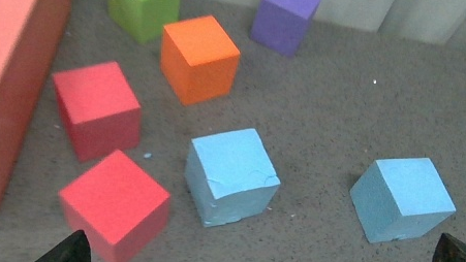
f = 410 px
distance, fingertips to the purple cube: 45.0 cm
